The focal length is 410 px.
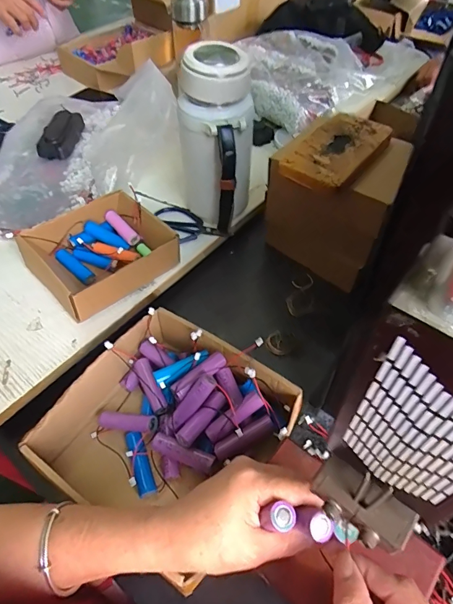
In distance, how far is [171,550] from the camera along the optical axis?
0.269m

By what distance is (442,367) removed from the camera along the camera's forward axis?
0.446 ft

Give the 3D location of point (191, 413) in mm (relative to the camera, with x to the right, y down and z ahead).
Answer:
(-35, 113, 411)

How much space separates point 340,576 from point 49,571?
197 mm

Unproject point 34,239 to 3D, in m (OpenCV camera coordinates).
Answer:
(-0.254, -0.083, 0.540)

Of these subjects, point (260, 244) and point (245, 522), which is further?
point (260, 244)

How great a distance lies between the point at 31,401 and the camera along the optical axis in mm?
455

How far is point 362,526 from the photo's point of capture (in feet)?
0.742

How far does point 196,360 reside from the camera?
1.421 feet

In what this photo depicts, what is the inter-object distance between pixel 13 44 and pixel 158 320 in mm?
923

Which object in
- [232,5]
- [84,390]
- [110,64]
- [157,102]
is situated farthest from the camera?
[232,5]

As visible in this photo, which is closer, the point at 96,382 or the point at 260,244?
the point at 96,382

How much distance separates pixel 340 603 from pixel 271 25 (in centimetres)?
119.0

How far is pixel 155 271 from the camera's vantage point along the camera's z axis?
54.2 cm

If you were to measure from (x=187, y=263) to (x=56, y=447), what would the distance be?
0.284m

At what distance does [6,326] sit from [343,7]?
1.025 metres

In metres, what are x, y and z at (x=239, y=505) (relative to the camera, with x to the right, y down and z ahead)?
(0.009, 0.135, 0.269)

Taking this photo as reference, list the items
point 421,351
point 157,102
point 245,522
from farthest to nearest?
point 157,102, point 245,522, point 421,351

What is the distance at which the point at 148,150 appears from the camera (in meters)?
0.618

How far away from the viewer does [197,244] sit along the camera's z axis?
594 millimetres

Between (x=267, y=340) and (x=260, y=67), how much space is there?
0.651 m

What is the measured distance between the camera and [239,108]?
50.4cm

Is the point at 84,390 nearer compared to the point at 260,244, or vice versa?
the point at 84,390
